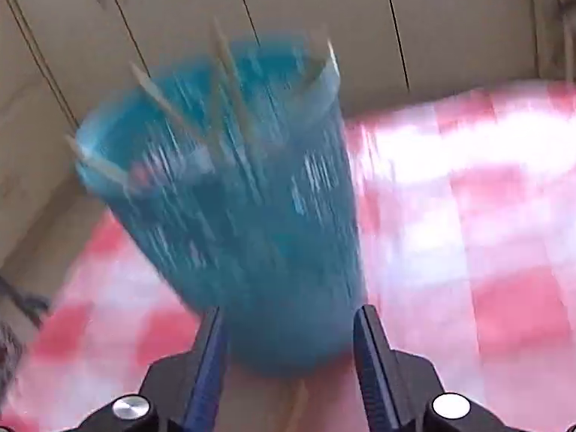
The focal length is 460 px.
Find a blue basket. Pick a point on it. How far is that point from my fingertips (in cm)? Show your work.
Where the fingertips would meet: at (296, 335), depth ≈ 12.9 cm
Blue basket: at (247, 225), depth ≈ 18.2 cm
Ahead = object depth − fingertip depth = 18.2 − 12.9 = 5.3 cm
Right of the fingertips ≈ -1.9 cm
Down from the fingertips ≈ -3.0 cm
Total distance = √(ahead² + right² + down²) = √(5.3² + (-1.9)² + (-3.0)²) = 6.4 cm
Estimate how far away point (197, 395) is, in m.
0.09
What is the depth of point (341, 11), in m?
1.12
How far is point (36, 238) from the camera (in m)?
1.32
